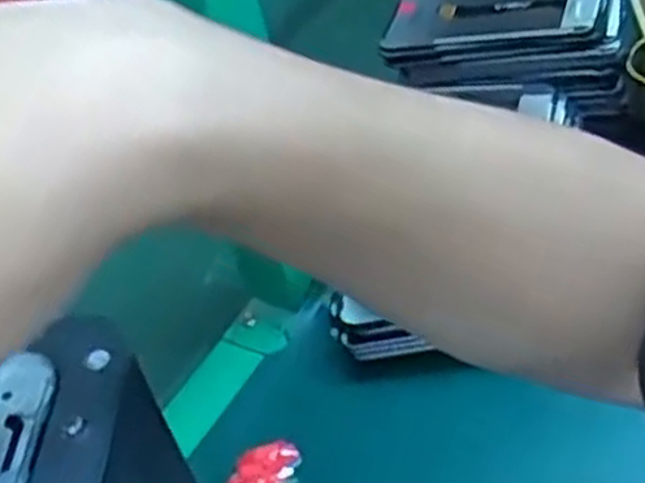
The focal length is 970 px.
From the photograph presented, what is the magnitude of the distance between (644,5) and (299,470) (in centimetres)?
42.4

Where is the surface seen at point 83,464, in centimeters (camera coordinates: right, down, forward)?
(-6.0, 5.6, 25.5)

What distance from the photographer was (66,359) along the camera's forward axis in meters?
0.279

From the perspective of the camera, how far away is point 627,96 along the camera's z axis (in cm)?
65.5

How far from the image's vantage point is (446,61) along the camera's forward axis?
683 millimetres

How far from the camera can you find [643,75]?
2.057 ft

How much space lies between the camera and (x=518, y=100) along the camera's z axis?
673 millimetres

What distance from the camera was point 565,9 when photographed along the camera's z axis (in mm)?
656

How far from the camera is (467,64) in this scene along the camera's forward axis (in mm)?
679

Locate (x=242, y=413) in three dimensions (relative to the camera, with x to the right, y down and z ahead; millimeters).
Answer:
(-45, 99, 566)

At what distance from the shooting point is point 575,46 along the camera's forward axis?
2.106 feet

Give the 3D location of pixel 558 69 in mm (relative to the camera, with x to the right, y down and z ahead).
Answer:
(164, -120, 656)

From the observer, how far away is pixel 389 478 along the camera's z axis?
56.1cm
